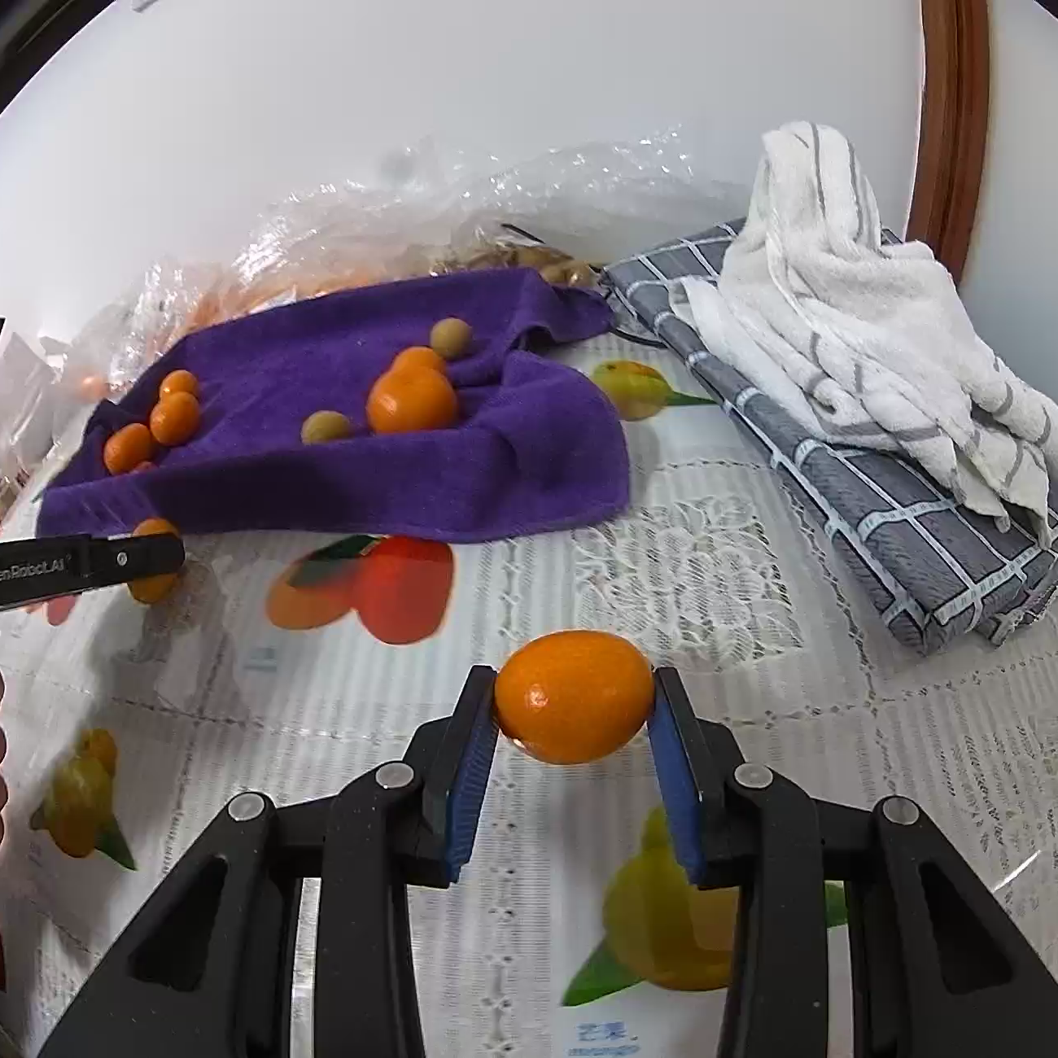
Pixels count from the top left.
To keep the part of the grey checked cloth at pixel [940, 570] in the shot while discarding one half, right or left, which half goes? left
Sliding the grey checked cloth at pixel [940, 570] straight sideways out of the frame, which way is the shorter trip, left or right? right
